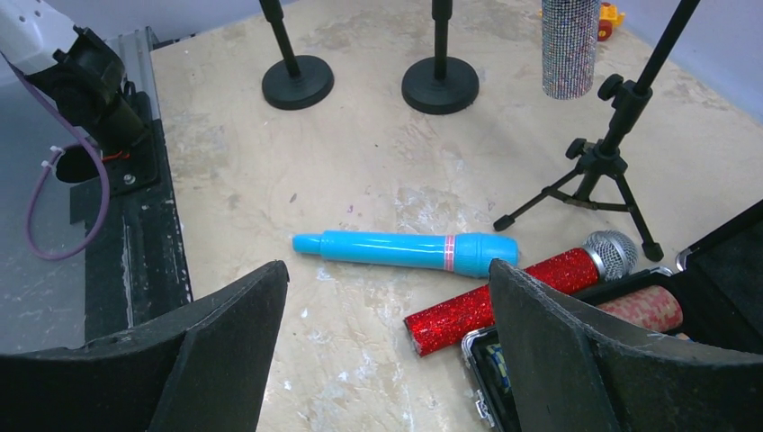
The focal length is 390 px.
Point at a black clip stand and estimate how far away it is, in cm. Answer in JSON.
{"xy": [599, 162], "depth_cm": 35.8}
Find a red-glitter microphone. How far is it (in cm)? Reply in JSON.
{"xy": [599, 261], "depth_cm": 36.0}
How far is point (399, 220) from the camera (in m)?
0.451
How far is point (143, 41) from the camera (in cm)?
69.1
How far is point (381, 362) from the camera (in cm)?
37.1
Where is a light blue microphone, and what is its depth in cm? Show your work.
Location: (459, 254)
Opposite edges: (298, 252), (517, 256)
Span in pixels = √((517 − 298)² + (256 − 252)²) = 219 px
Real span ≈ 22.7 cm
Depth = focal length × real span ÷ span in pixels = 390 × 22.7 ÷ 219 = 40.4 cm
